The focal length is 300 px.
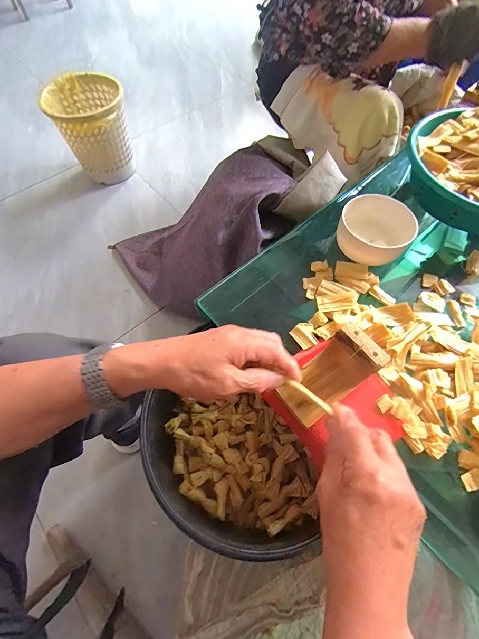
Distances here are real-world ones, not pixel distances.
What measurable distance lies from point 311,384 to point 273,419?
0.160m

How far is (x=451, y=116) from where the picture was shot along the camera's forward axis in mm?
538

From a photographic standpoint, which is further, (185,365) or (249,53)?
(249,53)

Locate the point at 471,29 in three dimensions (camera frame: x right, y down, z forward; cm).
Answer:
(46.5, -58.1, 60.5)

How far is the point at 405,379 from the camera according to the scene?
38.5 centimetres

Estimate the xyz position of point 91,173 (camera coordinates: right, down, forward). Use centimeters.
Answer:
(-55.0, -54.3, 112.3)

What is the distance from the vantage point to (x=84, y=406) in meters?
0.276

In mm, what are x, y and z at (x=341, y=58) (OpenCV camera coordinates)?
(216, -555, 642)

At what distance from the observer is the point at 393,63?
73.7 cm

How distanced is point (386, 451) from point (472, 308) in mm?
322

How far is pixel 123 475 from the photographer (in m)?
0.727

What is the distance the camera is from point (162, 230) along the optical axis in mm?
1025

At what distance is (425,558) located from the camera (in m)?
0.535

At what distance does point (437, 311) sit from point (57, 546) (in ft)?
2.853

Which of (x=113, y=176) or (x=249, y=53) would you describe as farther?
(x=249, y=53)

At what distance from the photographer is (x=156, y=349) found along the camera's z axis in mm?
273

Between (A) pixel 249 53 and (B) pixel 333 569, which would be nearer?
(B) pixel 333 569

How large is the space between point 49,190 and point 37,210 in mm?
100

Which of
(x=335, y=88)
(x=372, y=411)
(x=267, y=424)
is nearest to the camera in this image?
(x=372, y=411)

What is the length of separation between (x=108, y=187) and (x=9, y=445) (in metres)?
1.083

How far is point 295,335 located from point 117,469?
0.591 m

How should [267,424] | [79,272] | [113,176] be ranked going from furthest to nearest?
[113,176], [79,272], [267,424]

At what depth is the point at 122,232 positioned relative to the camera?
111.2 centimetres
